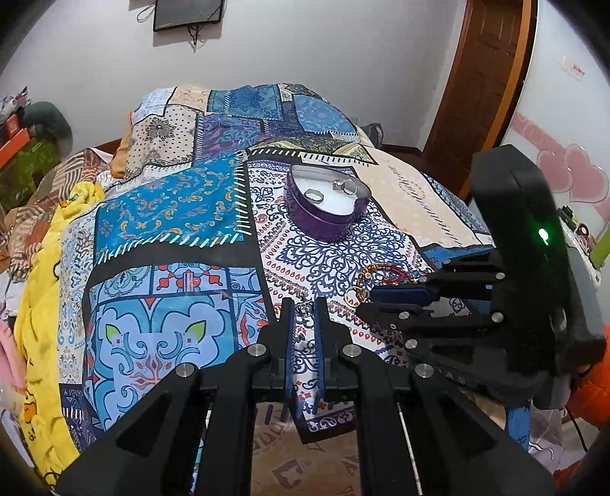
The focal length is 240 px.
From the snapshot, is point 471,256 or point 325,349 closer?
point 325,349

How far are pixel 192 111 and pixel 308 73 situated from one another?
1090mm

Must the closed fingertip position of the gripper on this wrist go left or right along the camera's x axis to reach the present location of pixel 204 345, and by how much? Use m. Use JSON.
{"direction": "left", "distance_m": 0.074}

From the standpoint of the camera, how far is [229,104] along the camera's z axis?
0.658m

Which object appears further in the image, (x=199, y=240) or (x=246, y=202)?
(x=246, y=202)

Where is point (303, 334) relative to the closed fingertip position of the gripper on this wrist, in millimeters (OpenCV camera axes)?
(-1, 30, 34)

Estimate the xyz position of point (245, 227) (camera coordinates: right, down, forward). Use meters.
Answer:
(-0.062, -0.019, 0.238)

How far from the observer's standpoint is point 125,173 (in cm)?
45.6

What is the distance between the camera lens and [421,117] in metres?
1.800

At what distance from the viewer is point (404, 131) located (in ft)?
6.217

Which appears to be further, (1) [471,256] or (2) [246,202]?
(2) [246,202]

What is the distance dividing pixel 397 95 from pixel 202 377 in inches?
84.39

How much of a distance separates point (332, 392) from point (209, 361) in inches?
4.50

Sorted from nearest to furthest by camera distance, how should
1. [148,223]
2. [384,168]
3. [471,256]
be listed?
[471,256]
[148,223]
[384,168]

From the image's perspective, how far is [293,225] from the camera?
24.5cm

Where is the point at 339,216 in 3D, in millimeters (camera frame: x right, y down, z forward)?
(32, -27, 217)

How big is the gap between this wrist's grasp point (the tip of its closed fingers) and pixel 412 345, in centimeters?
6.6

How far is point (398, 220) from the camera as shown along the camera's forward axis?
294 millimetres

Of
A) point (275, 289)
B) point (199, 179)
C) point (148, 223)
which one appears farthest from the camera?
point (199, 179)

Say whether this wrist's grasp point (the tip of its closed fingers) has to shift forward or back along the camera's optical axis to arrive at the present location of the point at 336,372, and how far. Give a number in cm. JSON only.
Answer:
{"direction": "back", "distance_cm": 5.9}

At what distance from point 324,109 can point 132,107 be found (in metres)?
1.234

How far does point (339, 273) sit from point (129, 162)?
61.1cm

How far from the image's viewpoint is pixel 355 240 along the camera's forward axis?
0.814 feet

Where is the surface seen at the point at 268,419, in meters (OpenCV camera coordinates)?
(-0.023, 0.108, 0.115)

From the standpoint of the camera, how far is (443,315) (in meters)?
0.174

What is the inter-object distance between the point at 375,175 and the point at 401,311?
291 millimetres

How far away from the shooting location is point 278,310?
7.16 inches
